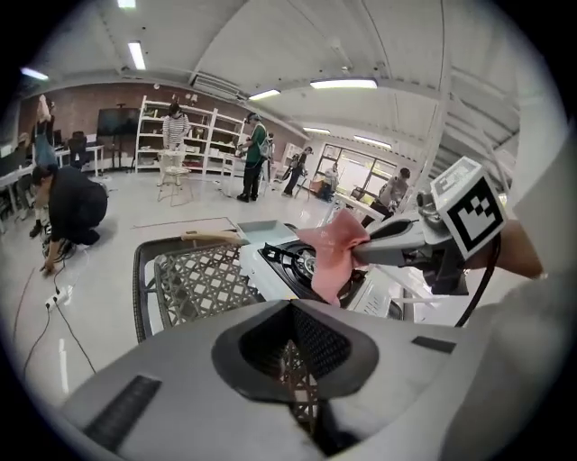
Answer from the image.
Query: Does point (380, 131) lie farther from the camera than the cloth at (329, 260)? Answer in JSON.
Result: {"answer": true}
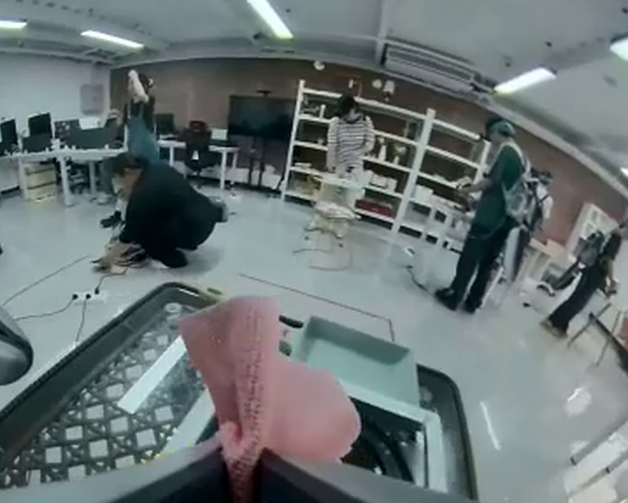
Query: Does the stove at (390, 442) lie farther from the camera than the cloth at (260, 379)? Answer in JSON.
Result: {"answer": true}
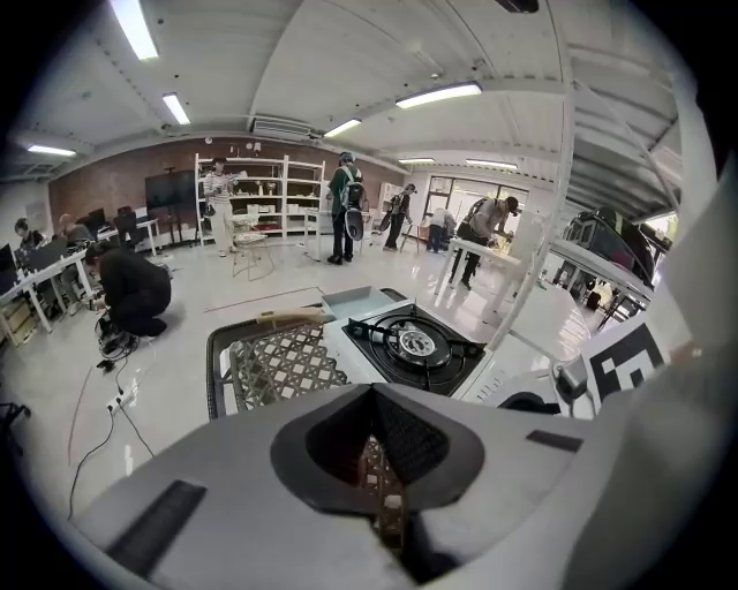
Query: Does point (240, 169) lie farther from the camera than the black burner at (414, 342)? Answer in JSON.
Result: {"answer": true}
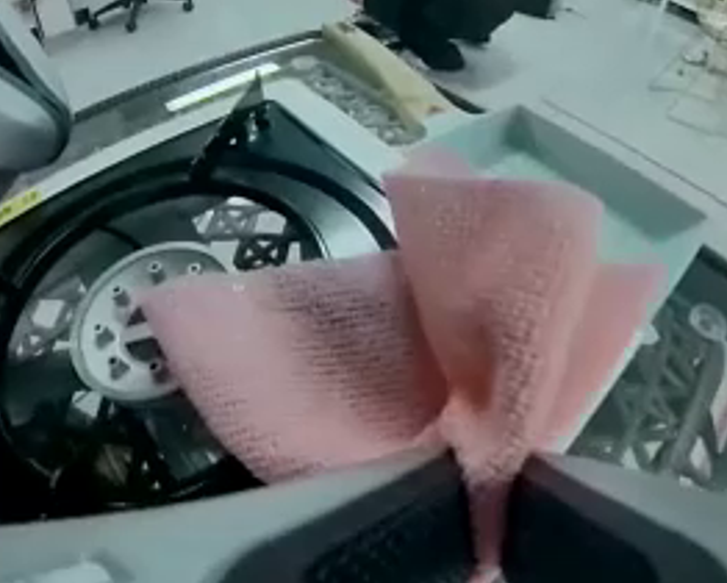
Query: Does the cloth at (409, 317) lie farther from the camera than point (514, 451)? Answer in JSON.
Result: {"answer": true}
